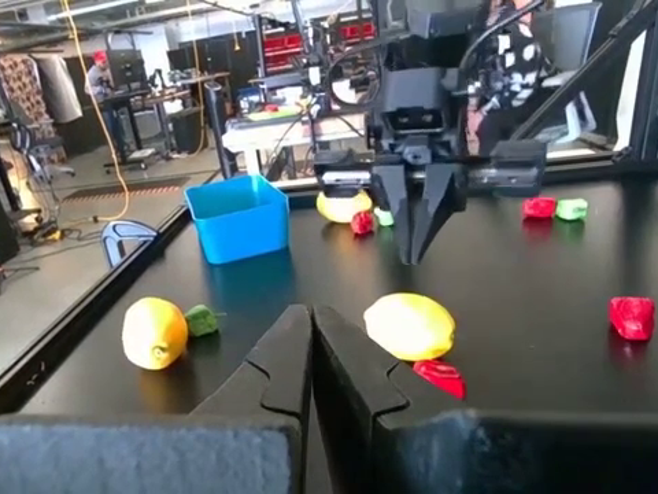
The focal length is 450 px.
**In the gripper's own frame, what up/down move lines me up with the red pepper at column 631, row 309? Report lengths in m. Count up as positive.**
-0.093

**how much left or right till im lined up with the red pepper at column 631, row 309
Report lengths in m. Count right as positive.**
0.249

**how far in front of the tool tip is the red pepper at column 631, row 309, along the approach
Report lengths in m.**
0.190

